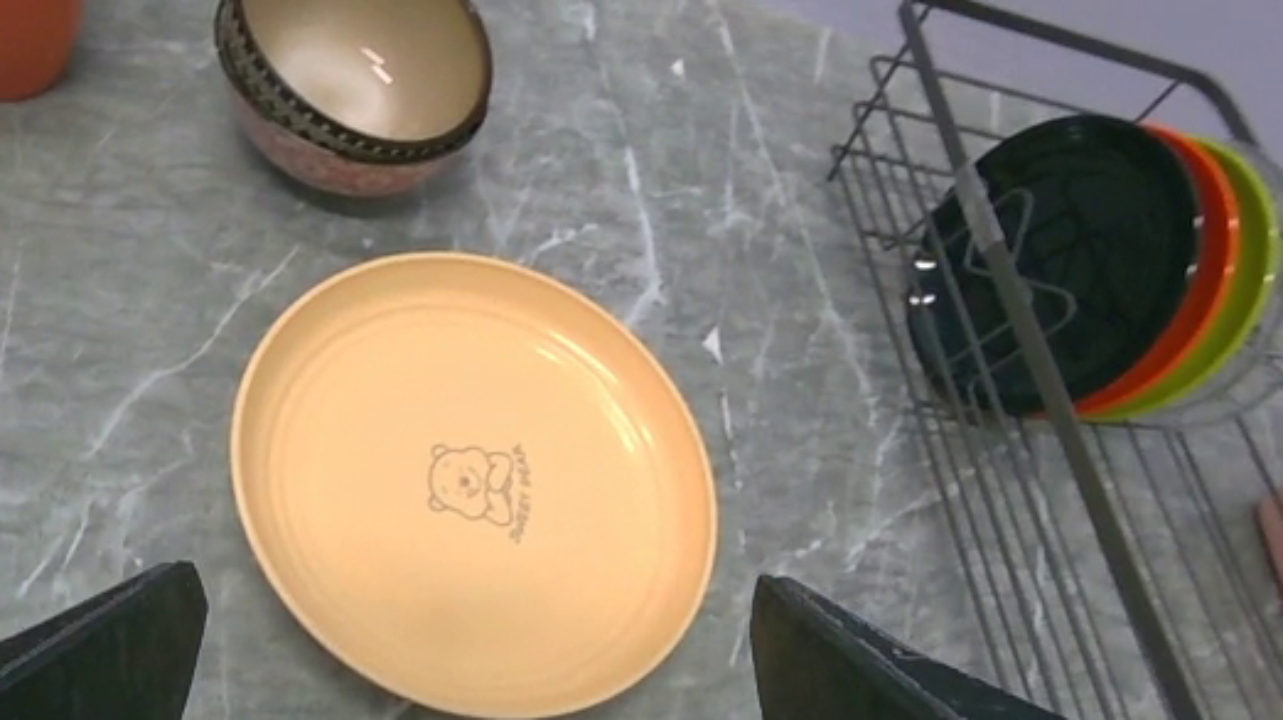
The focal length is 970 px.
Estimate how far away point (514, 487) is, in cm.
40.2
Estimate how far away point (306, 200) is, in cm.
43.2
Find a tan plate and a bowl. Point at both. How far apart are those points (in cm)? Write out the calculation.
Tan plate: at (475, 482), depth ≈ 39.7 cm
Bowl: at (360, 35), depth ≈ 43.0 cm
Gap in the image plane ≈ 20.8 cm
Depth gap = 43.0 - 39.7 = 3.3 cm
Distance = √(gap in the image plane² + depth gap²) = √(20.8² + 3.3²) = 21.1 cm
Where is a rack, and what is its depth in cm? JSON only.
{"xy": [1131, 608], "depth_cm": 36.1}
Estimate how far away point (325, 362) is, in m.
0.384
